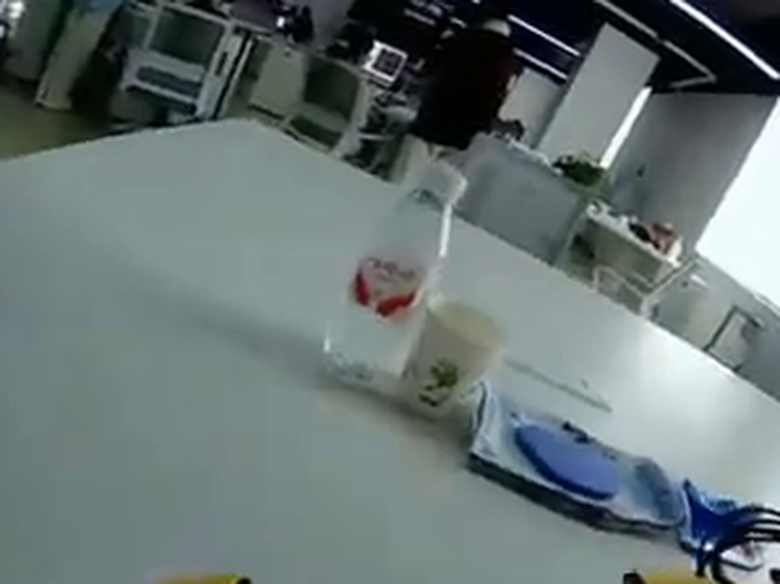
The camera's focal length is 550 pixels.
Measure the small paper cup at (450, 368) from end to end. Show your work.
True size ≈ 9.0 cm
Endpoints: (433, 413), (474, 308)
Apparent size = sqrt((474 - 433)^2 + (413 - 308)^2) = 113 px
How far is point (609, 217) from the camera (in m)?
3.720
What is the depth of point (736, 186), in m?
4.170
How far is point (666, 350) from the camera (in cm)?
105.5
